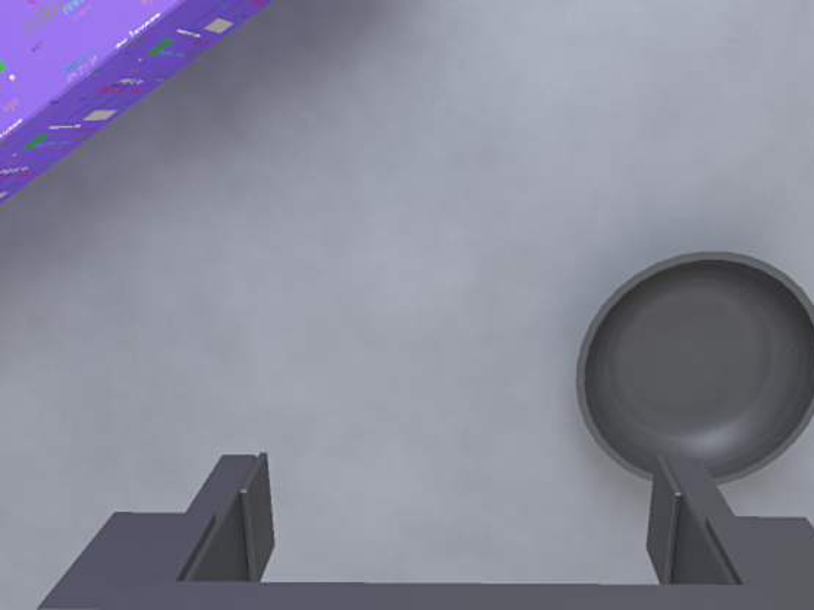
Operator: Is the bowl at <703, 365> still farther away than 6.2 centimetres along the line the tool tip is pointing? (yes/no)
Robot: Yes.
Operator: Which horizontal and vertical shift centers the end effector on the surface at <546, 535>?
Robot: Shift 3.5 centimetres to the right and 9.2 centimetres down.
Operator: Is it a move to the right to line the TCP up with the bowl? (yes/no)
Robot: Yes.
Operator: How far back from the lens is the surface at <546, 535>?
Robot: Roughly 32.4 centimetres from the viewpoint.
